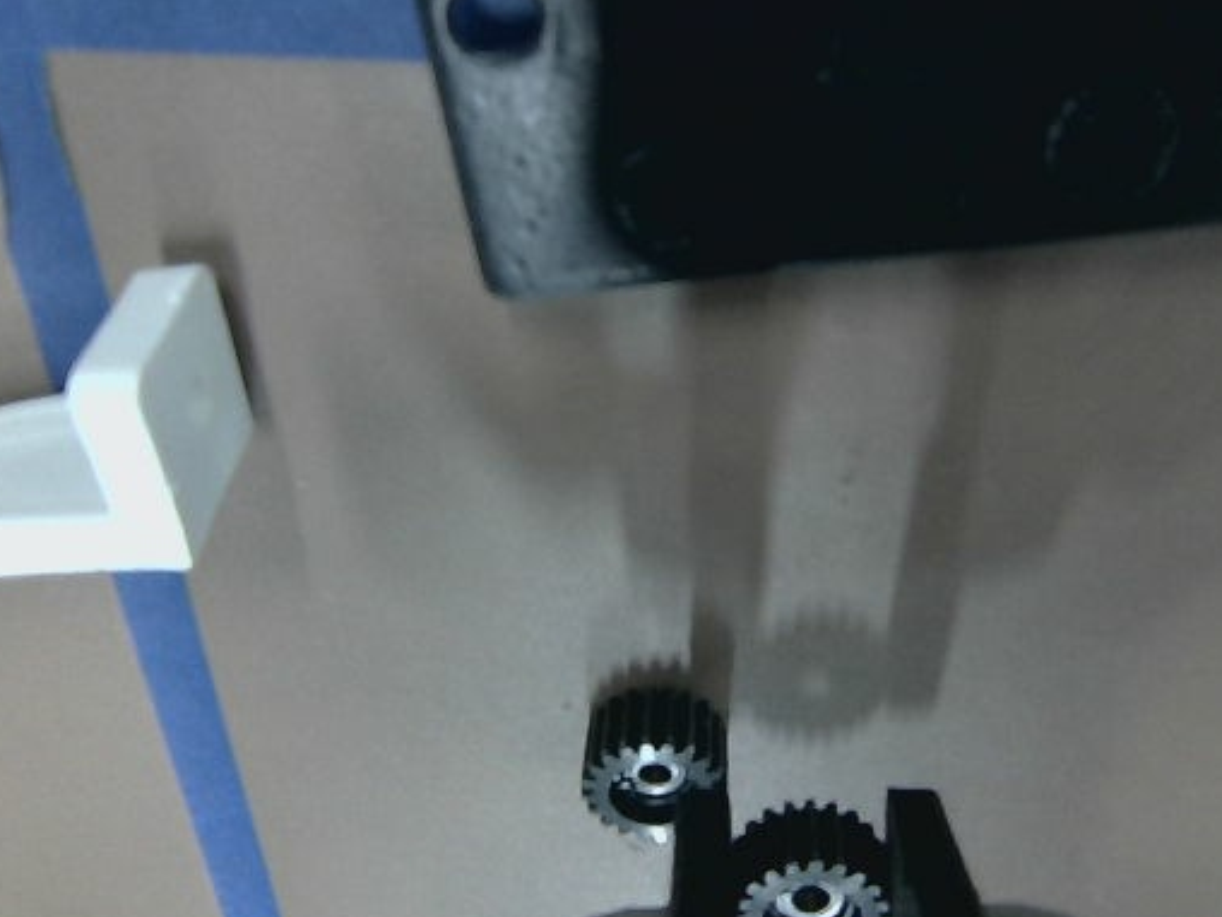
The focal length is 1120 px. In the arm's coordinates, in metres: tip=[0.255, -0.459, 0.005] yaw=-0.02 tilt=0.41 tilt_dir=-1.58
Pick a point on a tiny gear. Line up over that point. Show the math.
Tiny gear: at (814, 910)
Where the gripper would land: (807, 857)
Error right in the picture ≈ 0.000 m
Error up in the picture ≈ 0.001 m
Picture right, in the arm's axes = (cos(yaw), sin(yaw)) = (cos(-0.02), sin(-0.02)) = (1.000, -0.020)
Picture up, in the arm's axes = (-sin(yaw), cos(yaw)) = (0.020, 1.000)
Move = error right · picture right + error up · picture up = 0.000 · (1.000, -0.020) + 0.001 · (0.020, 1.000) = (0.000, 0.001) m
Target = tip + move = (0.255, -0.459) + (0.000, 0.001) = (0.255, -0.458) m
Length of the move = √(0.000² + 0.001²) = 0.001 m
Lined up already (within 0.02 m)? 0.001 < 0.02, so yes
